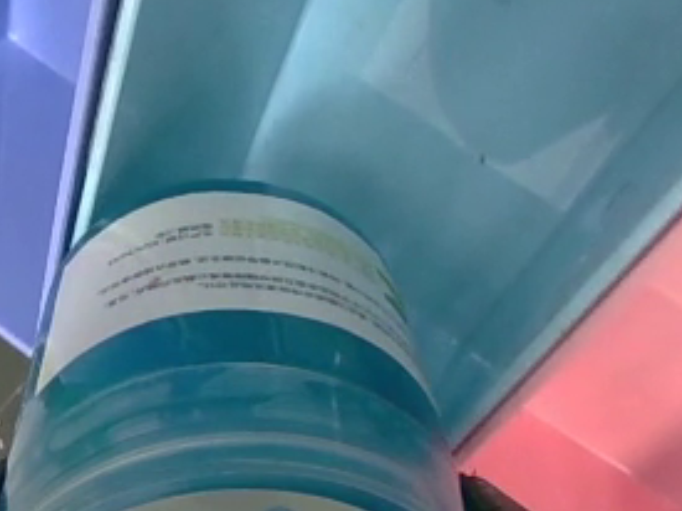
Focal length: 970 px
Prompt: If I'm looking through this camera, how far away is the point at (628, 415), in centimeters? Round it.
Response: Approximately 22 cm.

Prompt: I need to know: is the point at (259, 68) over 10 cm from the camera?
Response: yes

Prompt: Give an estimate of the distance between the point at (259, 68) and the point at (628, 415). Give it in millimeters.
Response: Close to 113 mm.

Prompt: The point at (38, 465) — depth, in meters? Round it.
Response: Roughly 0.11 m.

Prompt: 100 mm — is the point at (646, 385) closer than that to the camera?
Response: no

